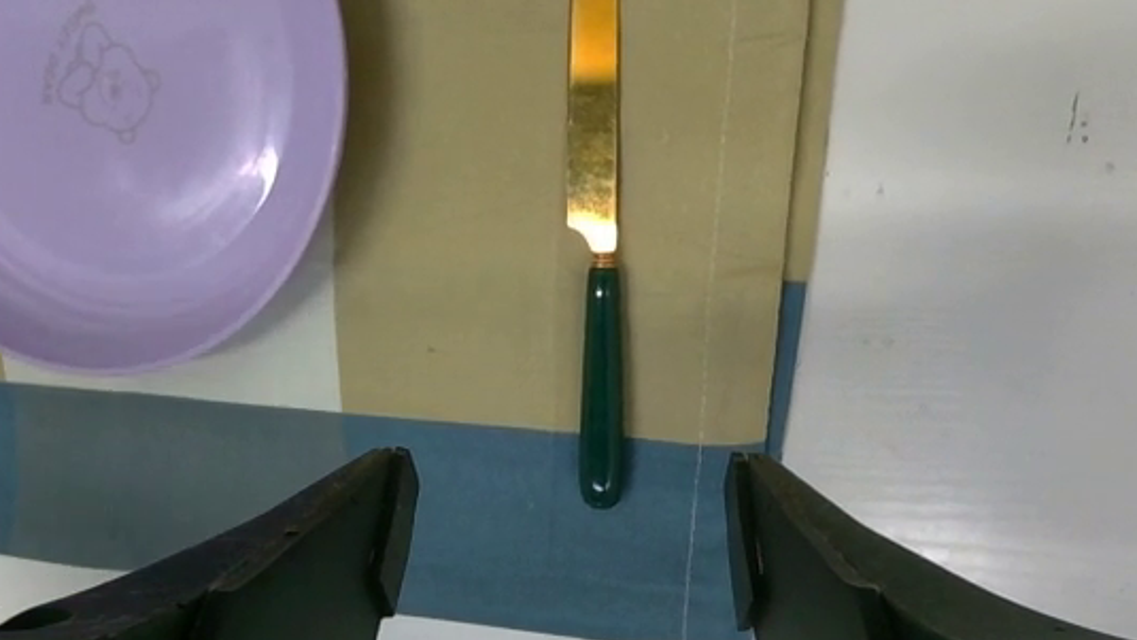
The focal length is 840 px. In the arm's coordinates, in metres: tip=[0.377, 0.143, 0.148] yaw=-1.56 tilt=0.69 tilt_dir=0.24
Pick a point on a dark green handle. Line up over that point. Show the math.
Dark green handle: pixel (602, 385)
Where the gripper would land: (658, 343)
Error right in the image ≈ -0.017 m
Error up in the image ≈ -0.014 m
Image right, in the arm's axes = (cos(yaw), sin(yaw)) = (cos(-1.56), sin(-1.56)) = (0.011, -1.000)
Image up, in the arm's axes = (-sin(yaw), cos(yaw)) = (1.000, 0.011)
Move = error right × image right + error up × image up = -0.017 × (0.011, -1.000) + (-0.014) × (1.000, 0.011) = (-0.014, 0.017) m
New position = tip + move = (0.377, 0.143) + (-0.014, 0.017) = (0.363, 0.160) m
Length of the move = √((-0.014)² + 0.017²) = 0.022 m
Lined up before moving (within 0.02 m)? 0.022 ≥ 0.02, so no
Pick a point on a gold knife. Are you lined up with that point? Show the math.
Gold knife: pixel (591, 98)
Where the gripper would land: (658, 343)
Error right in the image ≈ -0.021 m
Error up in the image ≈ 0.076 m
Image right, in the arm's axes = (cos(yaw), sin(yaw)) = (cos(-1.56), sin(-1.56)) = (0.011, -1.000)
Image up, in the arm's axes = (-sin(yaw), cos(yaw)) = (1.000, 0.011)
Move = error right × image right + error up × image up = -0.021 × (0.011, -1.000) + 0.076 × (1.000, 0.011) = (0.076, 0.022) m
New position = tip + move = (0.377, 0.143) + (0.076, 0.022) = (0.453, 0.165) m
Length of the move = √(0.076² + 0.022²) = 0.079 m
Lined up (within 0.02 m)? 0.079 ≥ 0.02, so no
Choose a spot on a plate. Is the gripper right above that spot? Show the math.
Plate: pixel (124, 83)
Where the gripper would land: (658, 343)
Error right in the image ≈ -0.183 m
Error up in the image ≈ 0.085 m
Image right, in the arm's axes = (cos(yaw), sin(yaw)) = (cos(-1.56), sin(-1.56)) = (0.011, -1.000)
Image up, in the arm's axes = (-sin(yaw), cos(yaw)) = (1.000, 0.011)
Move = error right × image right + error up × image up = -0.183 × (0.011, -1.000) + 0.085 × (1.000, 0.011) = (0.083, 0.184) m
New position = tip + move = (0.377, 0.143) + (0.083, 0.184) = (0.460, 0.327) m
Length of the move = √(0.083² + 0.184²) = 0.202 m
Lined up (within 0.02 m)? 0.202 ≥ 0.02, so no
